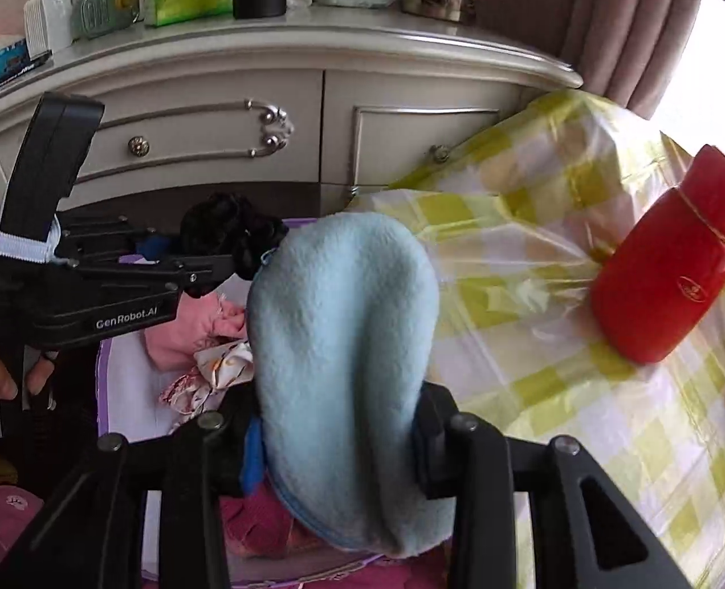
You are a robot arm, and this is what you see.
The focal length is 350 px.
(1) Which is nearer to us in this shot, pixel [133, 202] or pixel [402, 248]?
Solution: pixel [402, 248]
(2) Range to the yellow-check plastic cover at [535, 341]?
Solution: Depth: 301 mm.
